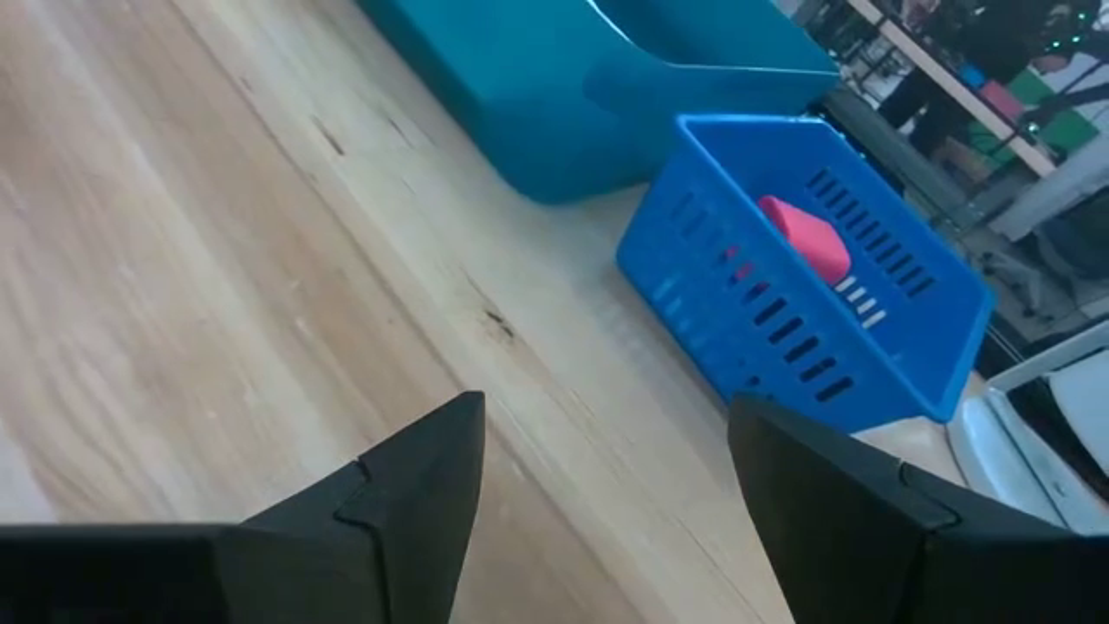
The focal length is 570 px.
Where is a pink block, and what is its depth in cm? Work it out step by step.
Location: (810, 233)
Edges: (780, 200), (846, 273)
Apparent span = sqrt((846 - 780)^2 + (273 - 200)^2) = 98 px
True span ≈ 4.3 cm
Distance = focal length * true span / apparent span = 570 * 4.3 / 98 = 25.0 cm
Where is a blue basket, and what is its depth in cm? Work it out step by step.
Location: (856, 349)
Edges: (672, 155), (930, 417)
Apparent span = sqrt((930 - 672)^2 + (417 - 155)^2) = 368 px
True span ≈ 10.0 cm
Distance = focal length * true span / apparent span = 570 * 10.0 / 368 = 15.5 cm
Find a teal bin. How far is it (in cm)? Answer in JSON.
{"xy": [564, 96], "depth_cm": 17.8}
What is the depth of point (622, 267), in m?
0.210
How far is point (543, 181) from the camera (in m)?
0.202
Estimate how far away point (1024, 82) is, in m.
2.488
